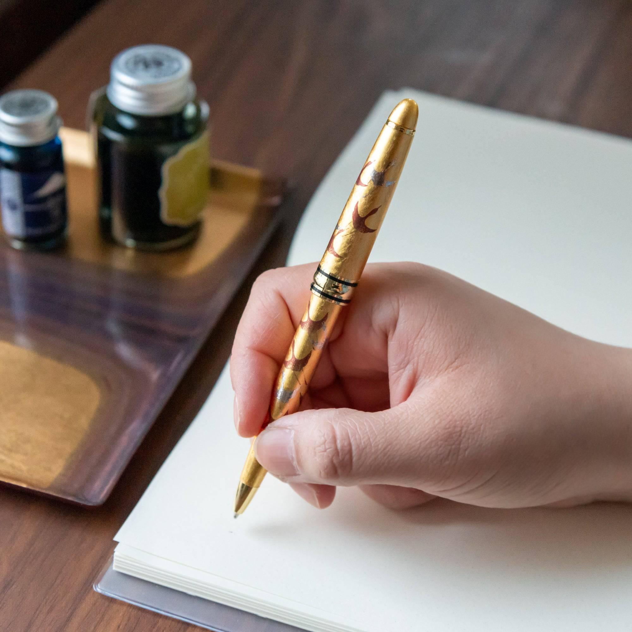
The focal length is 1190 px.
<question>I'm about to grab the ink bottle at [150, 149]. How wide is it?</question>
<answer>about 4.1 cm</answer>
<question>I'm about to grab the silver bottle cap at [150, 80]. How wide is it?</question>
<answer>about 2.9 cm</answer>
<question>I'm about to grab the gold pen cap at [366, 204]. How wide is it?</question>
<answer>about 1.1 cm</answer>
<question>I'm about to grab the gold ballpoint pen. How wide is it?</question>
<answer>about 1.2 cm</answer>
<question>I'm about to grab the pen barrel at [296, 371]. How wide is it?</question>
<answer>about 0.9 cm</answer>
